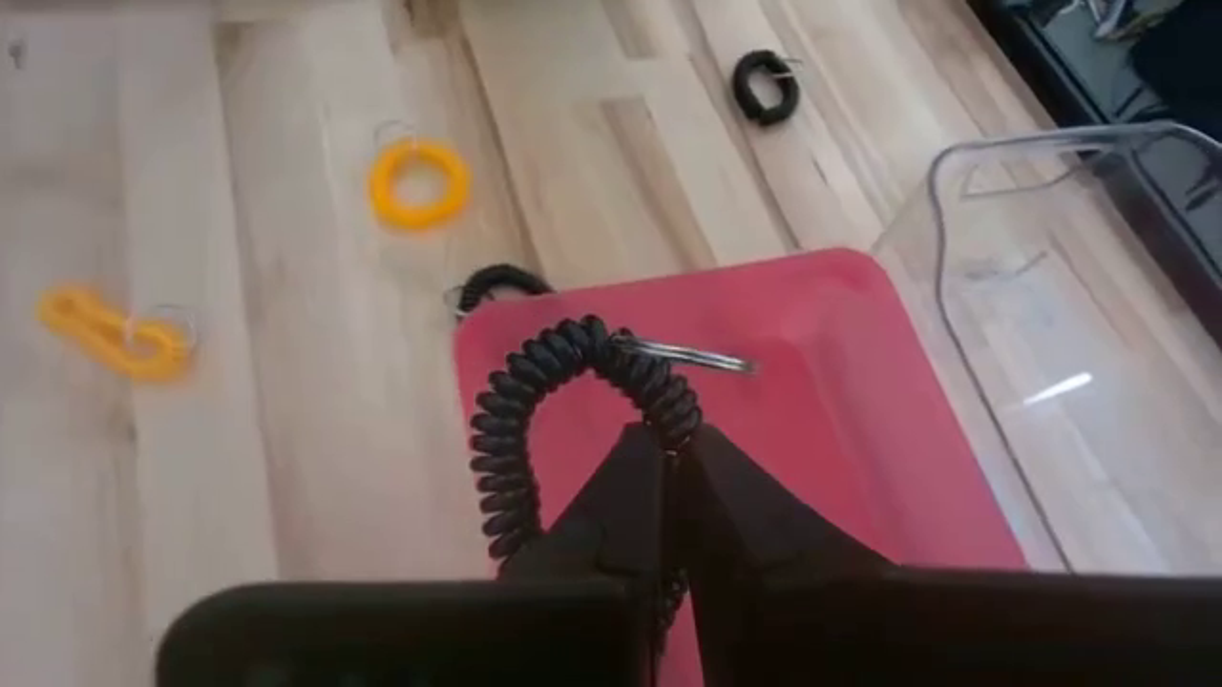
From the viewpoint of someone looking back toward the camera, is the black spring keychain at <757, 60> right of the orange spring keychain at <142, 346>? no
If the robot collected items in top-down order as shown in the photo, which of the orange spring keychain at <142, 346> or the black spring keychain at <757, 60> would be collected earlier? the black spring keychain
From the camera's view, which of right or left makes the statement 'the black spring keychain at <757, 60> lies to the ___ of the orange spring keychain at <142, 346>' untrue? left
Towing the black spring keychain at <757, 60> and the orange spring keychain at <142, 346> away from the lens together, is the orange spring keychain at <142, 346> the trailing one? yes
